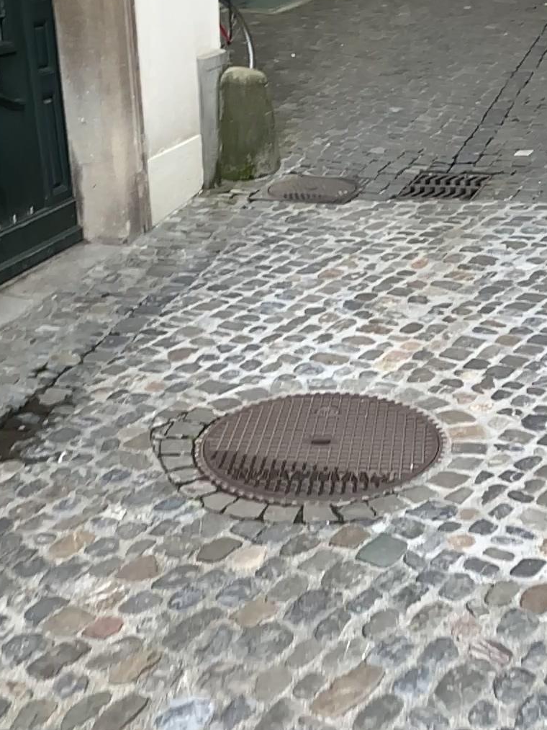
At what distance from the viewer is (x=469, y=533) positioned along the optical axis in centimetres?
278

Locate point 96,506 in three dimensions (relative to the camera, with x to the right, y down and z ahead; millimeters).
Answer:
(-467, 375, 3019)

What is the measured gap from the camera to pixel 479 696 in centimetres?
220

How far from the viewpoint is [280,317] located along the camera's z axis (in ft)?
14.1

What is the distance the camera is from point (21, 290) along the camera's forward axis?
4.69 m

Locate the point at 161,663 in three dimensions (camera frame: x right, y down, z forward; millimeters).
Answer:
(-234, 623, 2360)

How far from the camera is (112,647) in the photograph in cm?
242

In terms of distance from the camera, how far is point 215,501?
302 cm

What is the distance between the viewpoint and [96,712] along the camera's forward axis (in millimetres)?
2216

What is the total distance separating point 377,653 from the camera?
2.35m

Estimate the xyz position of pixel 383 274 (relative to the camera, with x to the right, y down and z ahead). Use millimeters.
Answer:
(446, -365, 4708)

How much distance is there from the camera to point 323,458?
126 inches
